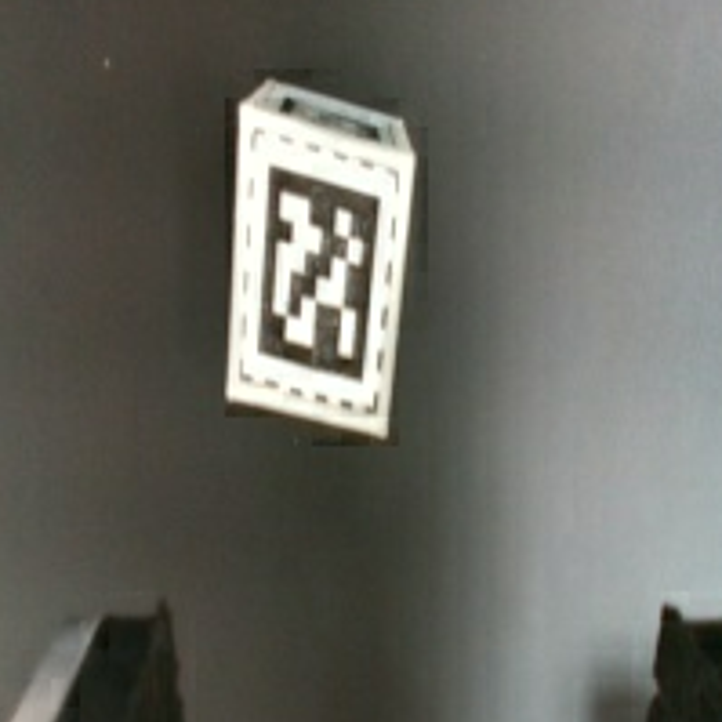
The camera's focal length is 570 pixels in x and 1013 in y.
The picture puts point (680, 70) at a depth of 12.7 cm.
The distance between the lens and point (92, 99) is 12.8 cm.
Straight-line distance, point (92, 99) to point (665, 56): 12.7 cm.
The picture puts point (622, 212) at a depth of 13.3 cm.
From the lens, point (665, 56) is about 12.6 cm away.
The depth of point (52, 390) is 14.0 cm.
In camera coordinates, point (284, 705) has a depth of 15.6 cm.
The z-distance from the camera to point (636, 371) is 14.0 cm.
